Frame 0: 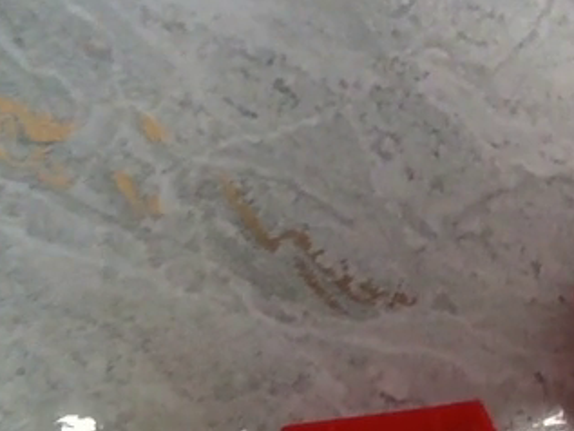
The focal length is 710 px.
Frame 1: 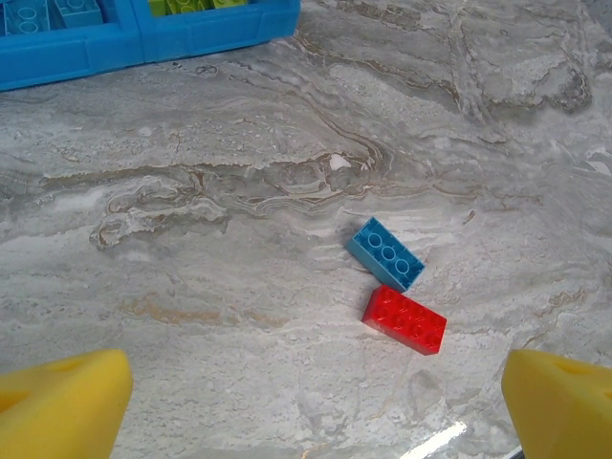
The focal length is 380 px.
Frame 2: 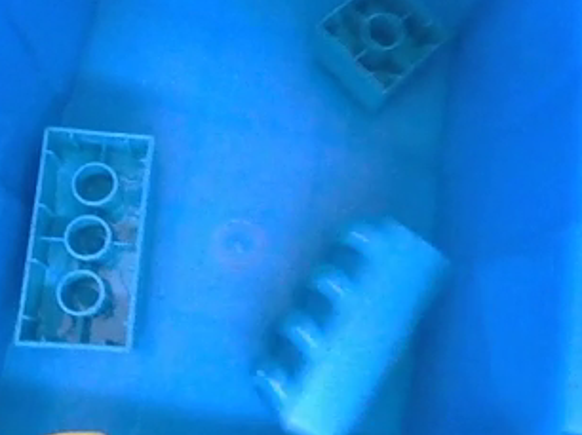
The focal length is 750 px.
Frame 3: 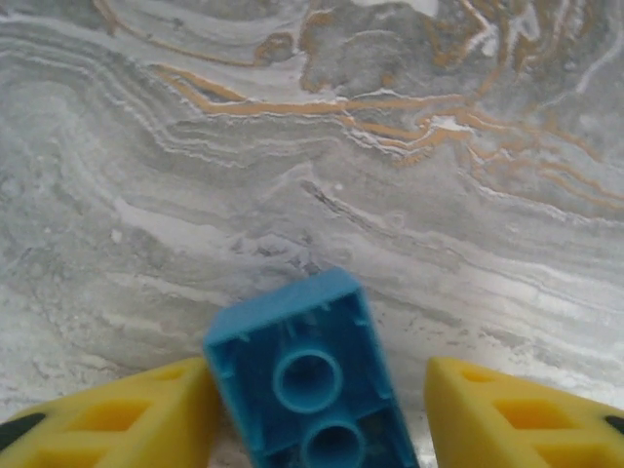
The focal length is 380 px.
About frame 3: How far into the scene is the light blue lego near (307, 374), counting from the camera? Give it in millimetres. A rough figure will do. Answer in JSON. {"estimate_mm": 79}
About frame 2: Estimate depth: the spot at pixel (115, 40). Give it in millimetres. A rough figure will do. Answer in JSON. {"estimate_mm": 256}
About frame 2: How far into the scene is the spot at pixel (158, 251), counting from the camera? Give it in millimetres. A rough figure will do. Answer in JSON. {"estimate_mm": 243}
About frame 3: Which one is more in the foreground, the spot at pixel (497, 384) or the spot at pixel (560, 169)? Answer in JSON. {"estimate": "spot at pixel (497, 384)"}
